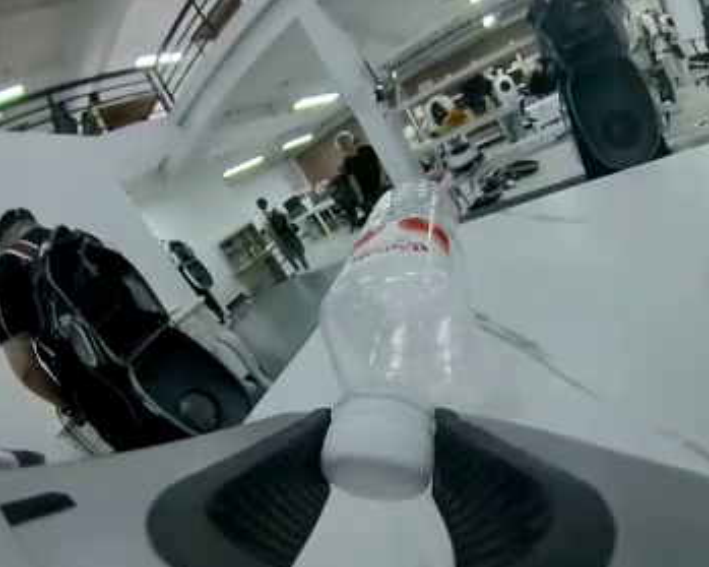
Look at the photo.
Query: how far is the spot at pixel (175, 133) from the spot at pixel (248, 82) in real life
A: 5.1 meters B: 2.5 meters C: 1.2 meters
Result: C: 1.2 meters
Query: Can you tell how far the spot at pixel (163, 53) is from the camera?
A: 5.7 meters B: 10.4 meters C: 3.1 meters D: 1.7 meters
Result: C: 3.1 meters
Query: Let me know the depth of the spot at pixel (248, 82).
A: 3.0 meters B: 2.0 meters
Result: A: 3.0 meters
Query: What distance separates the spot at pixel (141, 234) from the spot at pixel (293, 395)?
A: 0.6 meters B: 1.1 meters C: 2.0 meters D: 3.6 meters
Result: C: 2.0 meters
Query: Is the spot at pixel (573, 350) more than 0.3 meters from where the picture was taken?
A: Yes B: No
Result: B: No
